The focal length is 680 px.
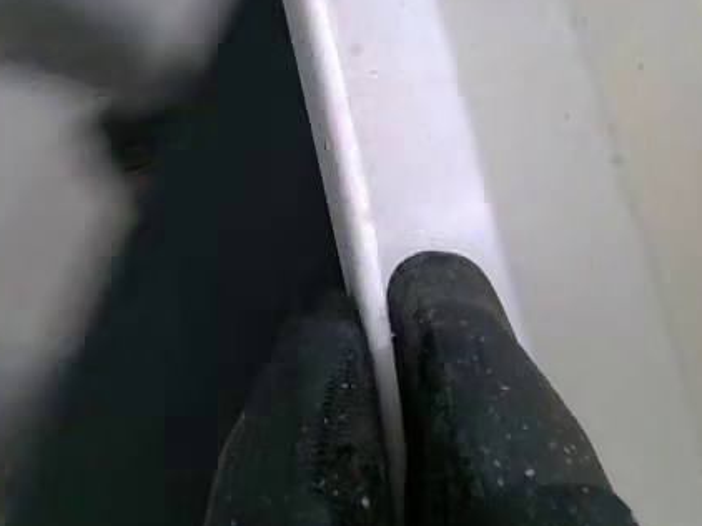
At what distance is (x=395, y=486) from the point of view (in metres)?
0.102

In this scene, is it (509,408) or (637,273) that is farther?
(637,273)

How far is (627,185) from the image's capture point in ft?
0.500

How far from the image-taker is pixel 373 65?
0.151m

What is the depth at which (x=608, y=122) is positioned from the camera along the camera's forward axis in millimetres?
156

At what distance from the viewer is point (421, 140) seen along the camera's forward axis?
0.140m

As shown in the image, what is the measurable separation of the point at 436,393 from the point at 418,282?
0.019 meters

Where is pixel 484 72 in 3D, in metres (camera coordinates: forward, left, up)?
(0.154, -0.031, 0.044)

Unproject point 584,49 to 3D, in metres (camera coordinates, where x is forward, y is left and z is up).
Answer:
(0.161, -0.056, 0.051)

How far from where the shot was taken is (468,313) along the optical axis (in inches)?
2.97

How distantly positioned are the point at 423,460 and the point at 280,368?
0.056ft

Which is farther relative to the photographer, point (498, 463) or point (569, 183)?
point (569, 183)

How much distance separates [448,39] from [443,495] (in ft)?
0.404

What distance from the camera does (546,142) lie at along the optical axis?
14.9 cm

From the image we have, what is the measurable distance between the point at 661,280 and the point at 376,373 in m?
0.096

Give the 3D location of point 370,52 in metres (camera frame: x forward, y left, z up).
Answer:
(0.153, -0.004, 0.048)

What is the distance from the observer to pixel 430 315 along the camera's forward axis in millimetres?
75

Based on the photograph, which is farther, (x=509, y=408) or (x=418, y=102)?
(x=418, y=102)

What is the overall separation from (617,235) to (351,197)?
9.2cm

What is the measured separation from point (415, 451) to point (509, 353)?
0.014 meters

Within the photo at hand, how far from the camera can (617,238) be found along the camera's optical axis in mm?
151
